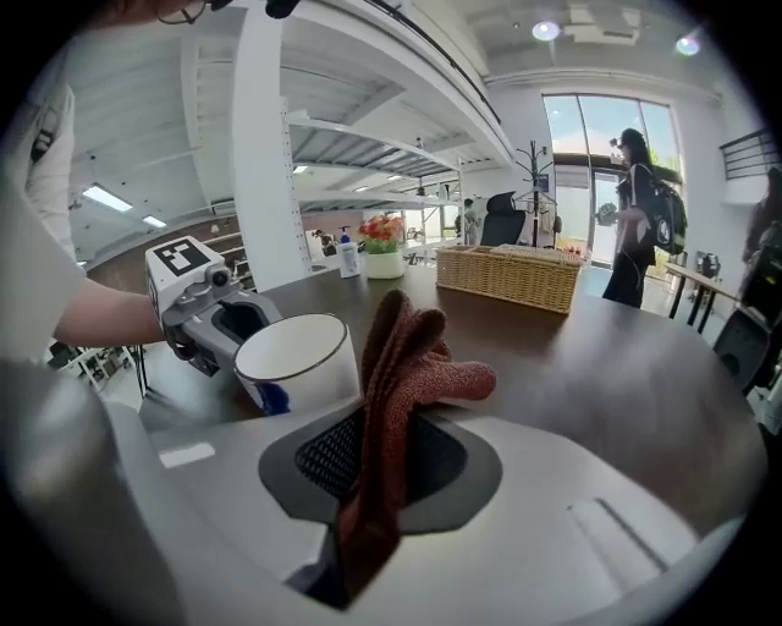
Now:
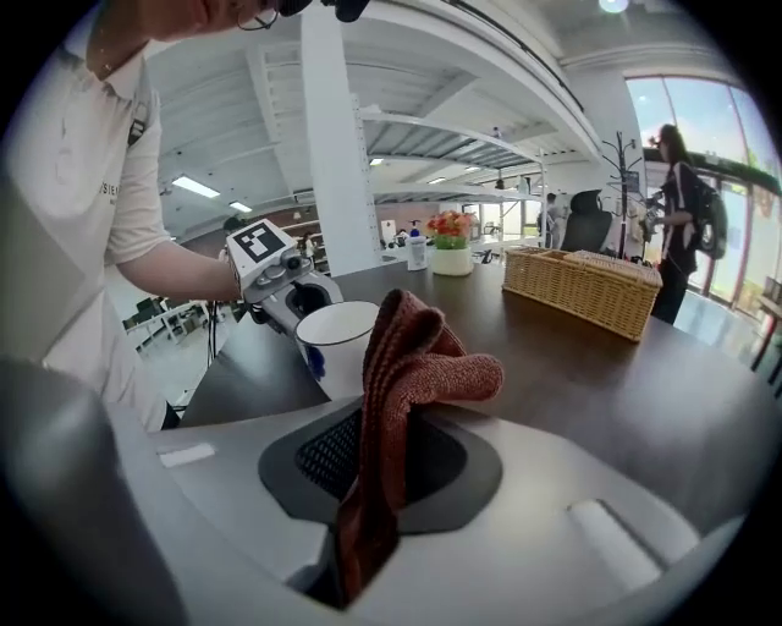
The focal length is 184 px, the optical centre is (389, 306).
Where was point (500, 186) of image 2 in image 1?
[421, 193]
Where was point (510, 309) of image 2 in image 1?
[446, 303]
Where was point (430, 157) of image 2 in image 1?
[354, 165]
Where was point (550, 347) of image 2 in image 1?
[491, 330]
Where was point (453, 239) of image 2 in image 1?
[384, 243]
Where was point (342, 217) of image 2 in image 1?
[266, 226]
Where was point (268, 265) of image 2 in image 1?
[190, 282]
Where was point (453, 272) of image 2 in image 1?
[388, 275]
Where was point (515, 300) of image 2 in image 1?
[449, 294]
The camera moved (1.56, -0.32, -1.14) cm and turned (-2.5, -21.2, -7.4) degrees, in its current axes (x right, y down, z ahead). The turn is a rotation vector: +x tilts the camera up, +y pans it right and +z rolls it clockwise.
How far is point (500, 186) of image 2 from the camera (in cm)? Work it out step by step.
Match in image 1: (421, 193)
Lens distortion: too large to triangulate
Depth by eye ≈ 160.8 cm
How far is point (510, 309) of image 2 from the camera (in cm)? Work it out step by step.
Match in image 1: (446, 303)
Lens distortion: too large to triangulate
Depth by eye ≈ 31.1 cm
